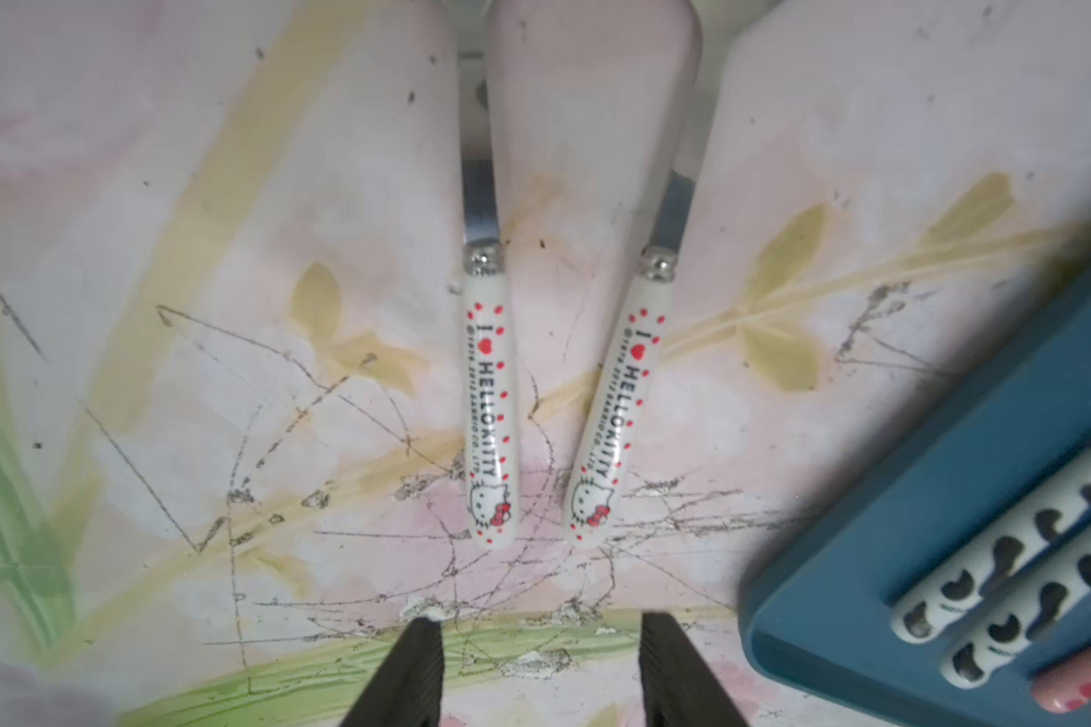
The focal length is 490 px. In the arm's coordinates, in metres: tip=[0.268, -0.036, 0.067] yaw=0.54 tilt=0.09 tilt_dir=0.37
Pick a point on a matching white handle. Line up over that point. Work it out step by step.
Matching white handle: pixel (614, 408)
Going straight down, the gripper lands at: (526, 458)
Gap right in the image ≈ 0.022 m
Gap up in the image ≈ 0.023 m
Image right, in the arm's axes = (cos(yaw), sin(yaw)) = (cos(0.54), sin(0.54)) = (0.858, 0.514)
Image up, in the arm's axes = (-sin(yaw), cos(yaw)) = (-0.514, 0.858)
Move = gap right × image right + gap up × image up = 0.022 × (0.858, 0.514) + 0.023 × (-0.514, 0.858) = (0.007, 0.031) m
Goal = tip + move = (0.268, -0.036) + (0.007, 0.031) = (0.275, -0.005) m
Length of the move = √(0.007² + 0.031²) = 0.032 m
Lined up before moving (within 0.02 m)? 0.032 ≥ 0.02, so no
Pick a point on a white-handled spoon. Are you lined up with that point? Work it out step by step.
White-handled spoon: pixel (490, 393)
Going straight down, the gripper lands at: (526, 458)
Gap right in the image ≈ -0.009 m
Gap up in the image ≈ 0.028 m
Image right, in the arm's axes = (cos(yaw), sin(yaw)) = (cos(0.54), sin(0.54)) = (0.858, 0.514)
Image up, in the arm's axes = (-sin(yaw), cos(yaw)) = (-0.514, 0.858)
Move = gap right × image right + gap up × image up = -0.009 × (0.858, 0.514) + 0.028 × (-0.514, 0.858) = (-0.022, 0.019) m
Goal = tip + move = (0.268, -0.036) + (-0.022, 0.019) = (0.246, -0.017) m
Length of the move = √((-0.022)² + 0.019²) = 0.029 m
Lined up (within 0.02 m)? 0.029 ≥ 0.02, so no
